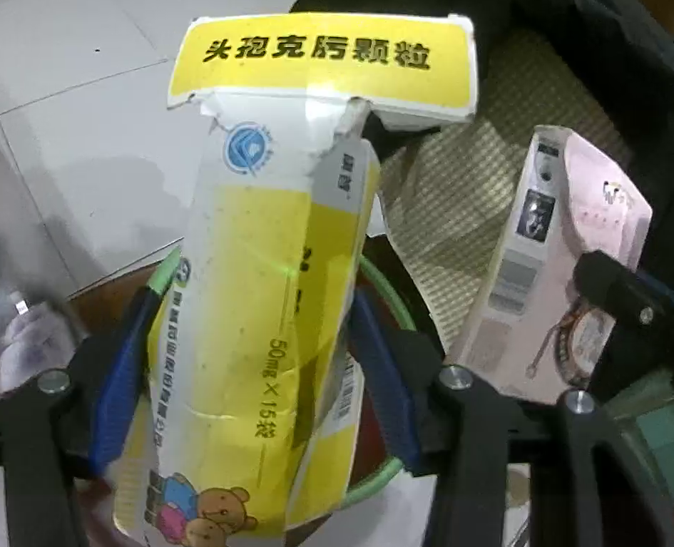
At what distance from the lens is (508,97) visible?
16.36 inches

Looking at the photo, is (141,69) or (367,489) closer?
(367,489)

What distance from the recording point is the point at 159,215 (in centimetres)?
103.0

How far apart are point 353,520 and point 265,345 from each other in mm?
1011

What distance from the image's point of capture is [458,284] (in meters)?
0.56

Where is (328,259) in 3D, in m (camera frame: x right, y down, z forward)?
(-0.002, -0.003, 0.091)

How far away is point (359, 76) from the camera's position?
8.4 centimetres

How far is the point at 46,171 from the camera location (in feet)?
3.03

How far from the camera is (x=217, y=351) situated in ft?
0.28

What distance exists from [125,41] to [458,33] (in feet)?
4.93

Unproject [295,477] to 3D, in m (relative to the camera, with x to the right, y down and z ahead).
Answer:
(-0.007, 0.046, 0.090)

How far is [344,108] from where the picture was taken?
84mm

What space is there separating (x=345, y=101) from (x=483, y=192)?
1.410 feet

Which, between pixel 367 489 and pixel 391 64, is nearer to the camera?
pixel 391 64

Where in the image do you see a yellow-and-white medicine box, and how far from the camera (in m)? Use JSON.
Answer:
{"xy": [259, 307], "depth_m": 0.084}

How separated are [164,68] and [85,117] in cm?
33.0

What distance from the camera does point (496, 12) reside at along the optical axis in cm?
29.5

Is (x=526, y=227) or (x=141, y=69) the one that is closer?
(x=526, y=227)
